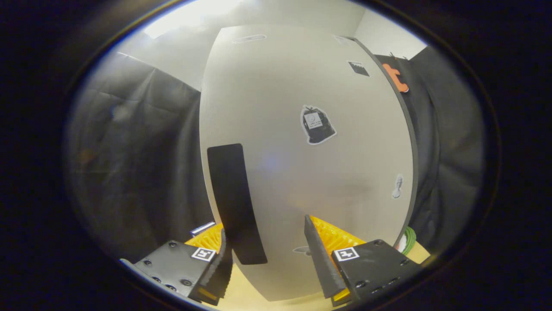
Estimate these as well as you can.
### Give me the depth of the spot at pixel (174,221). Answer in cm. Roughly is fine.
Estimated at 49 cm.

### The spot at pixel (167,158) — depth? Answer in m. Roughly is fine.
Approximately 0.55 m.

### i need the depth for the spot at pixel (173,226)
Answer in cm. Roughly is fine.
About 48 cm.

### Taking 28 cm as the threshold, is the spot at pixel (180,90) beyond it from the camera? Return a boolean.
true

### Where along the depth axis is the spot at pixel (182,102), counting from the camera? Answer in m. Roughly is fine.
0.64 m or so.

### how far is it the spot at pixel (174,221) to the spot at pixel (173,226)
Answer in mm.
35 mm or so.

